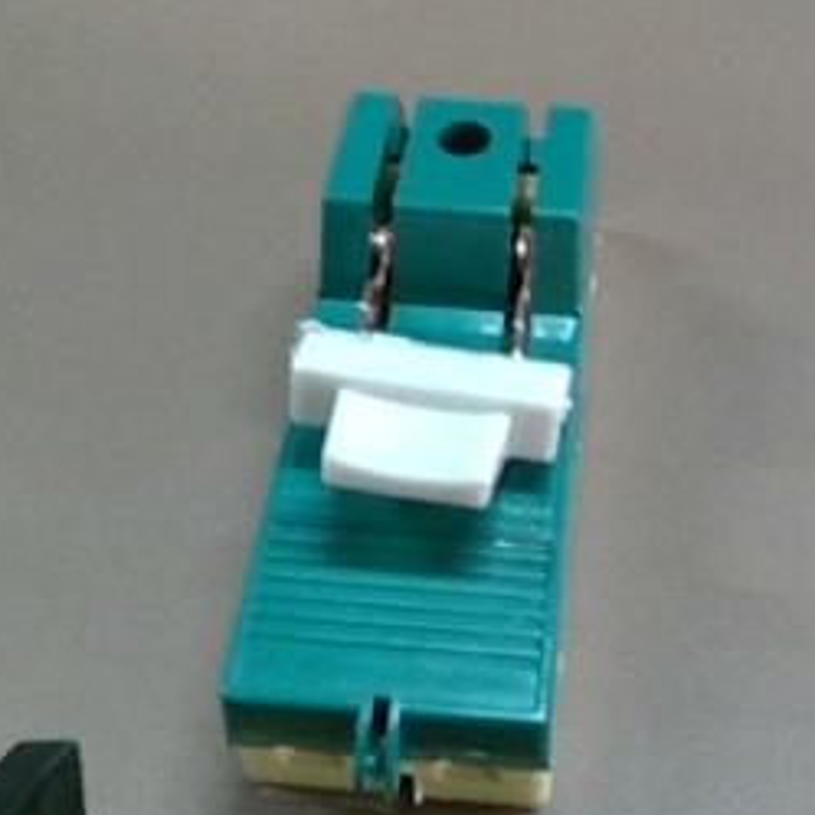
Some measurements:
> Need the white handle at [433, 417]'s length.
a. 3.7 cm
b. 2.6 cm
a. 3.7 cm
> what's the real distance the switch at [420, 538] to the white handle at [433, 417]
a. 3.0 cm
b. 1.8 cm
b. 1.8 cm
